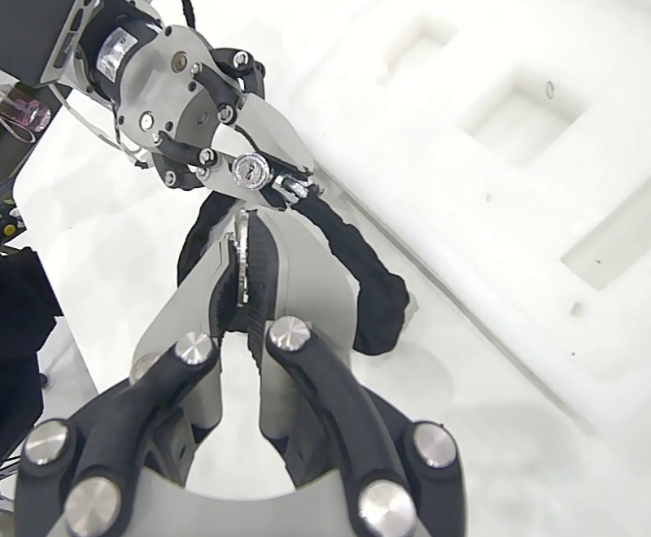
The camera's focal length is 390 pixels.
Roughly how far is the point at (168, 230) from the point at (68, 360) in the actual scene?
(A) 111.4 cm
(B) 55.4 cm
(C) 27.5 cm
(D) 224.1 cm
A

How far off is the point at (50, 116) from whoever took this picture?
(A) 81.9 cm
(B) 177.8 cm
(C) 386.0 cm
A

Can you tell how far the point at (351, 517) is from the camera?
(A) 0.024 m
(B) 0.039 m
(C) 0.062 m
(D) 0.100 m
C

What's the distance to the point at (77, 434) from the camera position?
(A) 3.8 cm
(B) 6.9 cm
B

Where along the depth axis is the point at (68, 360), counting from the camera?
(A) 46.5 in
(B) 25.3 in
A

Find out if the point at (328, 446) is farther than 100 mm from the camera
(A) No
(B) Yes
A

